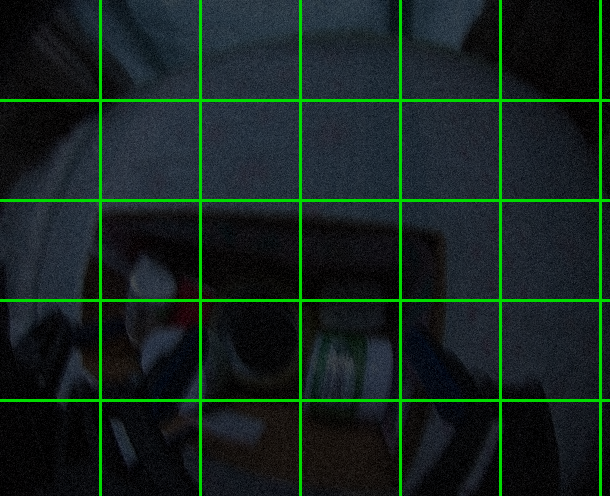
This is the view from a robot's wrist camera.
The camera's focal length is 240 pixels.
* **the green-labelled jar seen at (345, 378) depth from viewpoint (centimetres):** 13
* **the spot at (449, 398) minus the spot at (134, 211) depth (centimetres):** -10
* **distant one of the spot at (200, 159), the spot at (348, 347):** spot at (200, 159)
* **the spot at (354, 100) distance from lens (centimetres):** 26
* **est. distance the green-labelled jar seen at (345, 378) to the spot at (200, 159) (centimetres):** 31
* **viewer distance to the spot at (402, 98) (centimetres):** 24
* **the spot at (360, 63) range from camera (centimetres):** 27
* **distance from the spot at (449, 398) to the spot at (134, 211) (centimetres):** 25
